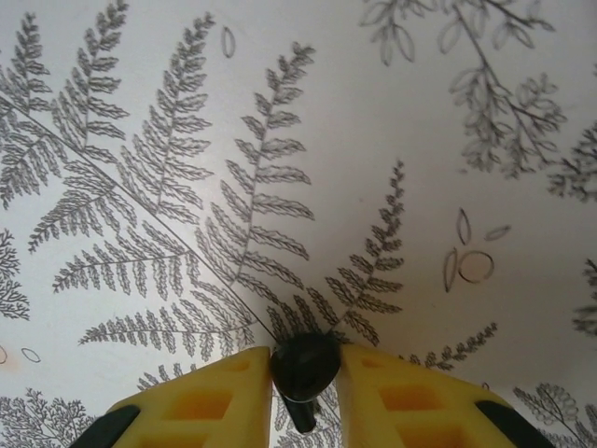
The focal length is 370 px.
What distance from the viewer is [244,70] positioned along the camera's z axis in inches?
2.80

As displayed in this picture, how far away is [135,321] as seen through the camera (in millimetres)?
100

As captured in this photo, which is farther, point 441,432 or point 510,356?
point 510,356

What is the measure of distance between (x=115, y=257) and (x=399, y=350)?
0.247 ft

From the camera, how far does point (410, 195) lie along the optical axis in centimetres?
7.5

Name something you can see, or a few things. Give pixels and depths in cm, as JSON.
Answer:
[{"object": "small black earbud", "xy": [304, 368], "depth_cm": 8.2}, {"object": "desk", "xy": [373, 112], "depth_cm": 7.0}]

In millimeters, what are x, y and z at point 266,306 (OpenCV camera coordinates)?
(-9, 21, 91)

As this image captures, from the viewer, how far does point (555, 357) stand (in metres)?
0.082

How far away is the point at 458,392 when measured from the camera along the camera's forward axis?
66mm

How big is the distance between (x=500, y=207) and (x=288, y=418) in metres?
0.079

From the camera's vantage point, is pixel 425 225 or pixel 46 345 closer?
pixel 425 225

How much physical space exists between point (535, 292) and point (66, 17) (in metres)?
0.113

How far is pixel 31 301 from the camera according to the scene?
0.104 metres

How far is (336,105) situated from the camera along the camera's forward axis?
2.78 inches

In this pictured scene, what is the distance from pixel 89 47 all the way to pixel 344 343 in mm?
87

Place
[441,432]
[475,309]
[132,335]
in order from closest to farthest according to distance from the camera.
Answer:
[441,432], [475,309], [132,335]

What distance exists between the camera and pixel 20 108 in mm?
83

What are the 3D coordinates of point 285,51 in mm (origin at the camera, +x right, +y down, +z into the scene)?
(-3, -33, 69)
